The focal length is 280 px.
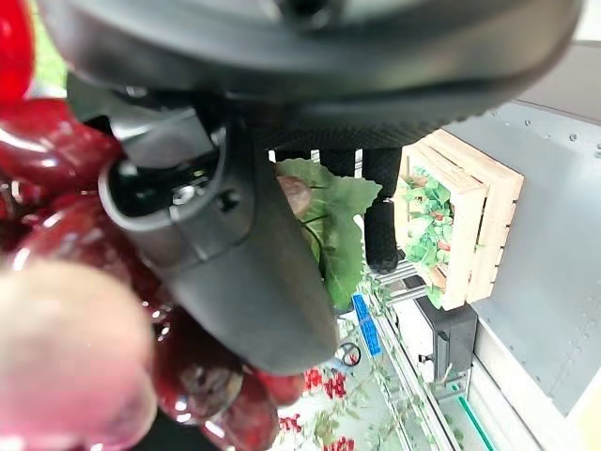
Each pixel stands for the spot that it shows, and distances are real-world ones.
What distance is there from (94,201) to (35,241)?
15 mm

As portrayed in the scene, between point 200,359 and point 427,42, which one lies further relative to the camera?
point 200,359

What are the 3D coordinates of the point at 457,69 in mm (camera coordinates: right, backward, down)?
(25, -45, -26)

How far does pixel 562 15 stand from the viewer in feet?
0.142

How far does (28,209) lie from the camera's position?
7.1 centimetres

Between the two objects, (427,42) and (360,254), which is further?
(360,254)

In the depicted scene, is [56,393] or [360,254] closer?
[56,393]

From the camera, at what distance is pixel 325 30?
0.041m

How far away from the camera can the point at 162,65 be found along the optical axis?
42mm

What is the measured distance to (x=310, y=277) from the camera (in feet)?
0.236

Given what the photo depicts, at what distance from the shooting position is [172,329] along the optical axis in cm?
7.8

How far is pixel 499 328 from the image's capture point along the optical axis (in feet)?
2.688

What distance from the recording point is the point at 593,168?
0.424m

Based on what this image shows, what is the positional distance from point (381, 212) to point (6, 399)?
0.142 m

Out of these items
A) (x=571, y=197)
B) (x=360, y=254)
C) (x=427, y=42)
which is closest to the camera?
(x=427, y=42)

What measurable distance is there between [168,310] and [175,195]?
0.038m

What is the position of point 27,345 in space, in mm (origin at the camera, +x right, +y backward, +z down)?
(-59, -61, 24)

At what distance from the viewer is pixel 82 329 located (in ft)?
0.206

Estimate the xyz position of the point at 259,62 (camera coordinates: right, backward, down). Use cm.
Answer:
(-0.6, -4.3, -2.6)

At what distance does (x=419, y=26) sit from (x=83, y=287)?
0.266 ft

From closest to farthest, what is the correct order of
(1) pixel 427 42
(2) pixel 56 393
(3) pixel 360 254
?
1. (1) pixel 427 42
2. (2) pixel 56 393
3. (3) pixel 360 254

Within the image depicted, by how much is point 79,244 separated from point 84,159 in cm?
2.1
